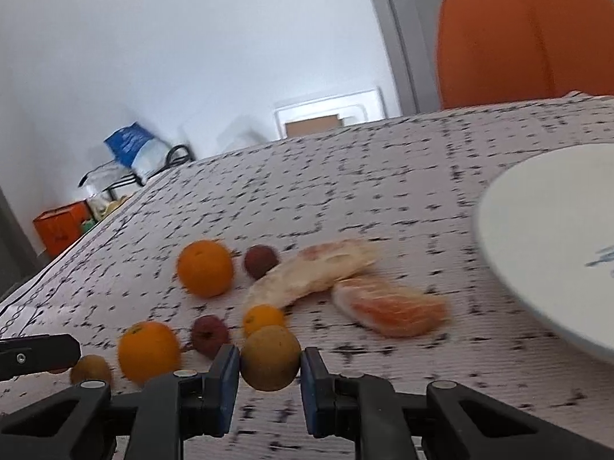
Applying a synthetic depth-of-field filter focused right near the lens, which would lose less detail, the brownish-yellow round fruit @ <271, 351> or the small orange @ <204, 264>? the brownish-yellow round fruit
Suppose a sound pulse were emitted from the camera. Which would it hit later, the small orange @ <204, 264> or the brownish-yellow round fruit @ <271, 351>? the small orange
